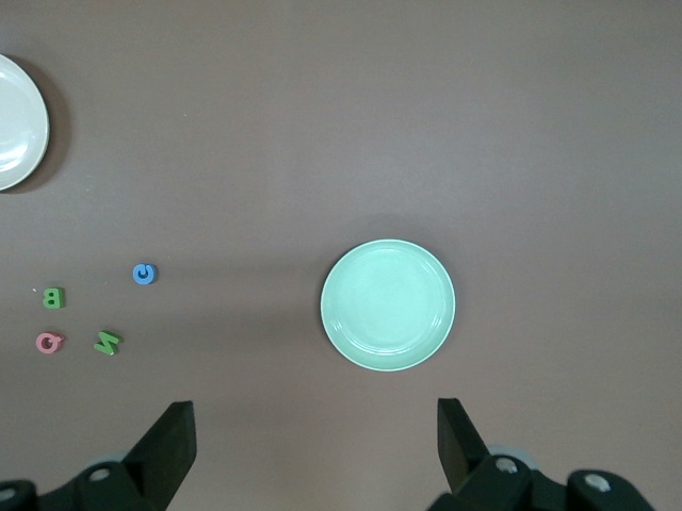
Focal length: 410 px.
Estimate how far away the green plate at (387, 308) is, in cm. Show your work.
Real size ≈ 19.6 cm
Edges: (321, 305), (454, 305)
Apparent size = 454 − 321 = 133 px
Distance from the camera = focal length × real size / apparent size = 410 × 19.6 / 133 = 60.4 cm
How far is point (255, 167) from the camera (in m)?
0.605
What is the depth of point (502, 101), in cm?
59.7
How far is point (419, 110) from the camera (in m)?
0.598
